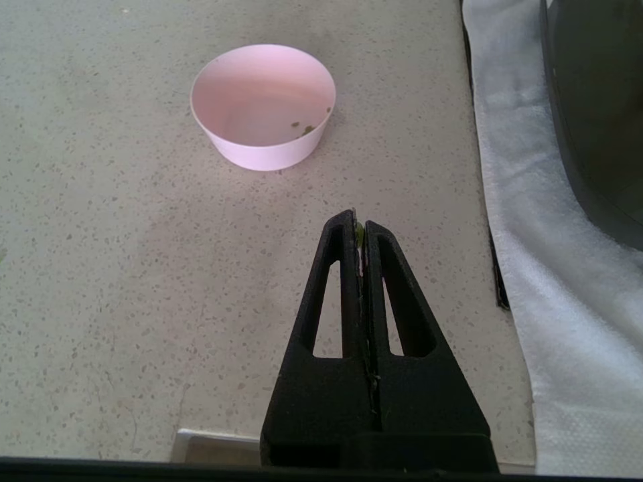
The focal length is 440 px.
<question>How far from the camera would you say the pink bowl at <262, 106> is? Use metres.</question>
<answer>approx. 0.41 metres</answer>
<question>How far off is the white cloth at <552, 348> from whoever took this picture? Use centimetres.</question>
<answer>approx. 30 centimetres</answer>
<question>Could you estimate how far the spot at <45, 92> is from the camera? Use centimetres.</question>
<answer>approx. 41 centimetres</answer>
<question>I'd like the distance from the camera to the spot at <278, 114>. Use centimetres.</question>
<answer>approx. 40 centimetres</answer>
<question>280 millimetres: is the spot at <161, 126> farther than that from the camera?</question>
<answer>yes</answer>
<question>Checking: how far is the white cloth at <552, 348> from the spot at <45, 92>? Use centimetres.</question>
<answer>approx. 49 centimetres</answer>
